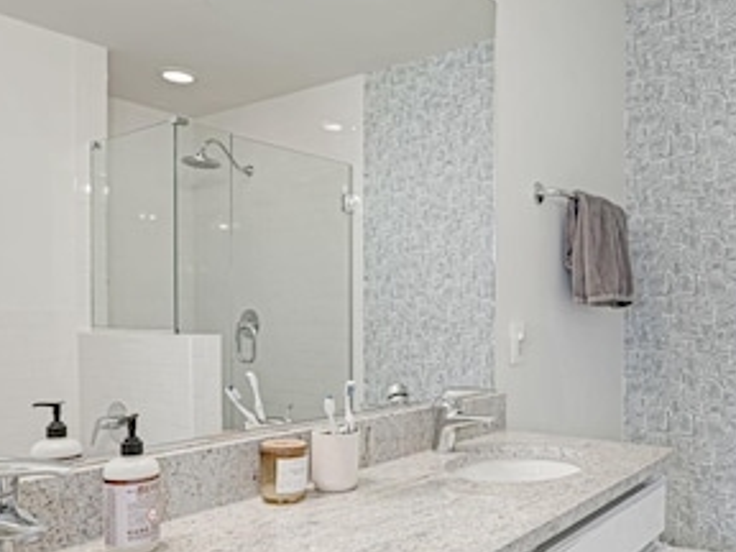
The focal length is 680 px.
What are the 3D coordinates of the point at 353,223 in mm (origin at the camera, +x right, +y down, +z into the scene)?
(-18, -118, 1669)

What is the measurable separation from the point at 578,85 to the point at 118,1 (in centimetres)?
161

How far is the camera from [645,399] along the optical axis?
2.51m

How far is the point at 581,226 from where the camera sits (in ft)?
7.07

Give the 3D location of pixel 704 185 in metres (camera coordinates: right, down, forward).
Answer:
(1.27, -0.34, 2.42)

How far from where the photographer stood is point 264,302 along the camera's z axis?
1452mm

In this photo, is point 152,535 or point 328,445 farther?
point 328,445

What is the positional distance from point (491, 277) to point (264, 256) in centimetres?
71

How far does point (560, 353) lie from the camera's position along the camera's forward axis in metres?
2.21

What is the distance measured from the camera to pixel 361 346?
1651mm

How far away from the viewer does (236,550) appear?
952mm

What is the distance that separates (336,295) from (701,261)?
1.54 metres

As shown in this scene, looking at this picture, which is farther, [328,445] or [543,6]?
[543,6]

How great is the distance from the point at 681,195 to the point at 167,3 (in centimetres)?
194

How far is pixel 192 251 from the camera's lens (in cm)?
132

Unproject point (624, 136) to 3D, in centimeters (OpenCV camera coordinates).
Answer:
(103, -55, 263)

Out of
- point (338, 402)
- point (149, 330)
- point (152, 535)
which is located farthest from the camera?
point (338, 402)

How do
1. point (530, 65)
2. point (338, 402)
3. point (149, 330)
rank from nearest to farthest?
1. point (149, 330)
2. point (338, 402)
3. point (530, 65)

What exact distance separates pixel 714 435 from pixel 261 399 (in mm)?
1804

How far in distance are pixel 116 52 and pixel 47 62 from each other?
12 cm

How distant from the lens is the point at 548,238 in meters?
2.15

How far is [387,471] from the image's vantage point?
1478 mm

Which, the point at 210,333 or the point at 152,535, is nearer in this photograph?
the point at 152,535
